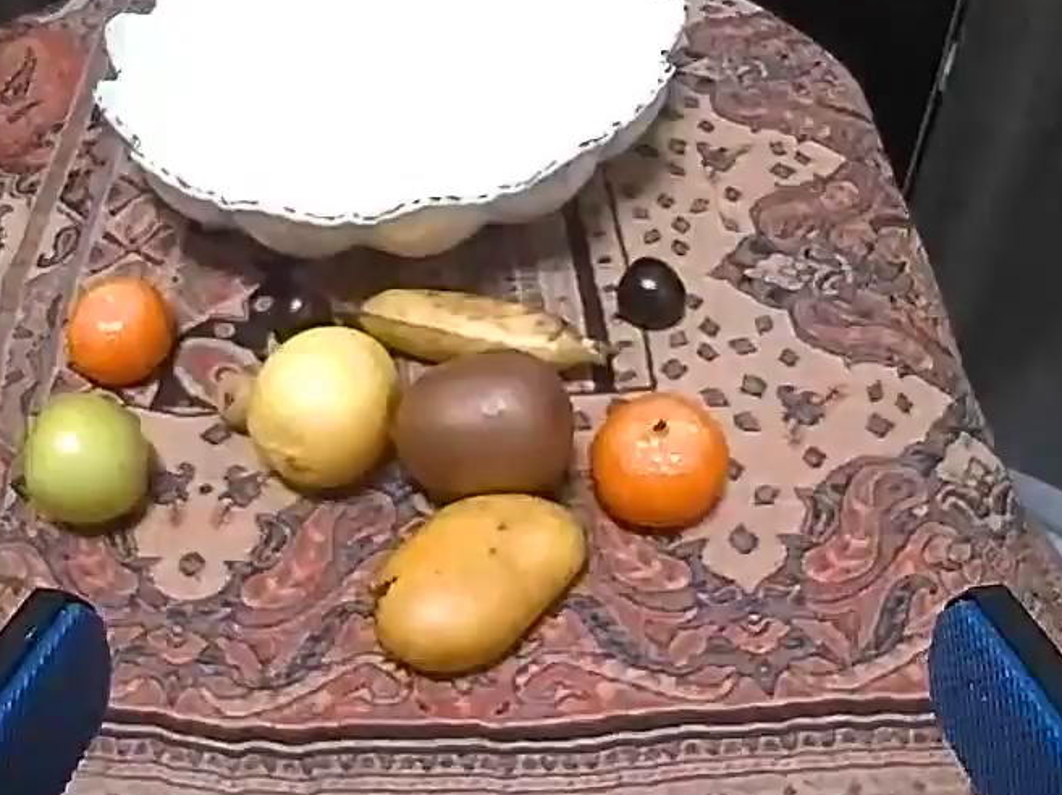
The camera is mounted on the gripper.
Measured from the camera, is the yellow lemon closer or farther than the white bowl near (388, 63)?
closer
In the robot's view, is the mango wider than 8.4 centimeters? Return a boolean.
false
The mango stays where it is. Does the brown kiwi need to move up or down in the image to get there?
down
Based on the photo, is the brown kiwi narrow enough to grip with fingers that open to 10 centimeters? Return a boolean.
true
